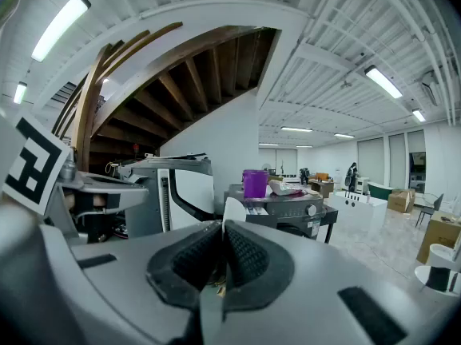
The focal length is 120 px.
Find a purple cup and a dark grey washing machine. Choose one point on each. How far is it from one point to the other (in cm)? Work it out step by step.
Purple cup: pixel (255, 184), depth ~ 70.1 cm
Dark grey washing machine: pixel (289, 212), depth ~ 61.3 cm
Offset in the image plane ~ 24.7 cm
Depth offset = 70.1 - 61.3 = 8.8 cm
Straight-line distance = sqrt(offset in the image plane**2 + depth offset**2) = sqrt(24.7**2 + 8.8**2) = 26.2 cm
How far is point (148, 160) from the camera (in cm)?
75.3
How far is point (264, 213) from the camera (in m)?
0.58
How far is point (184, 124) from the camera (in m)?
1.99
